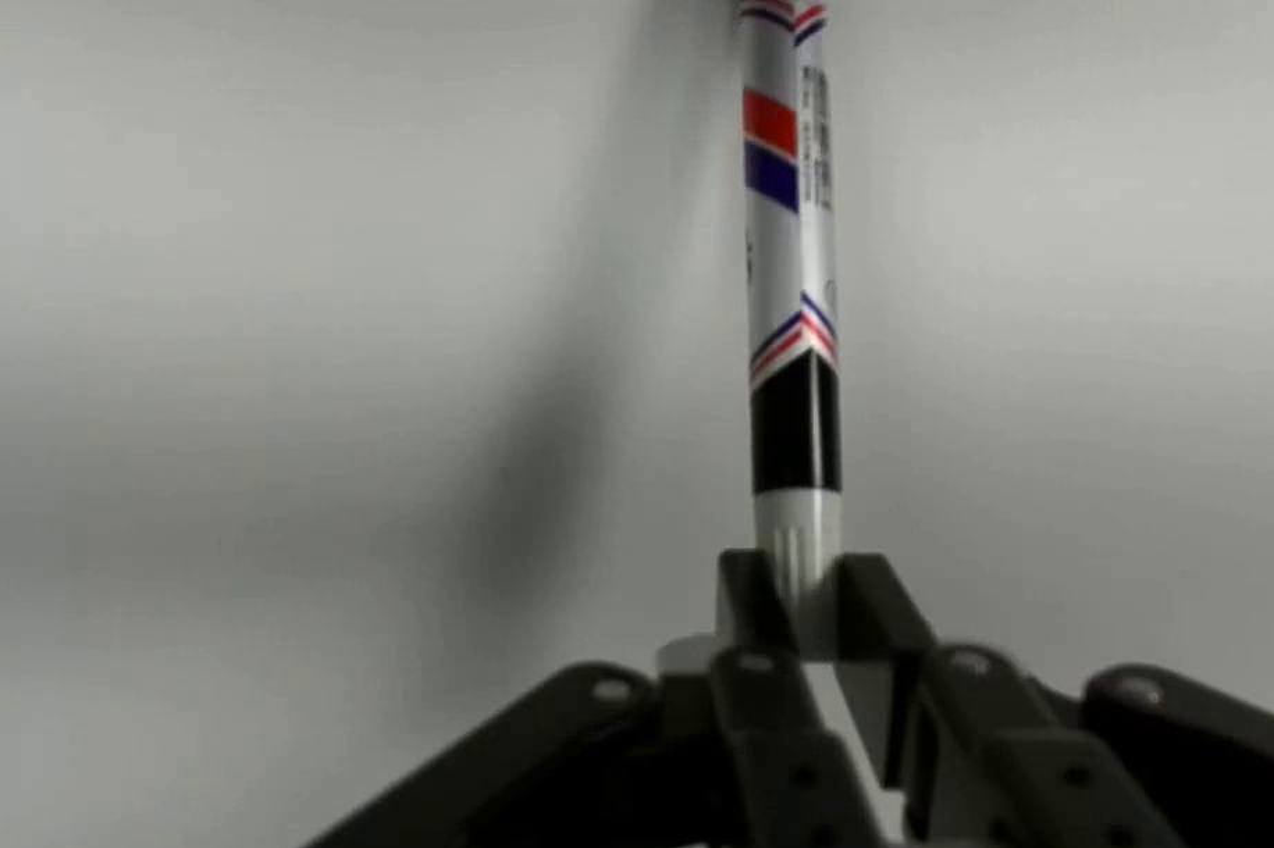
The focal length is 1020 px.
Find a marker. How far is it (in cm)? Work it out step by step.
Pixel: (792, 287)
Endpoints: (750, 331), (834, 329)
Size in the image = sqrt((834 - 750)^2 + (331 - 329)^2) = 84 px
Physical size: about 1.4 cm
Distance = focal length * physical size / size in the image = 1020 * 1.4 / 84 = 17.0 cm
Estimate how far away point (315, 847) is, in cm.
9.5
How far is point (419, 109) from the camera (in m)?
0.211
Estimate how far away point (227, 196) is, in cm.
21.5
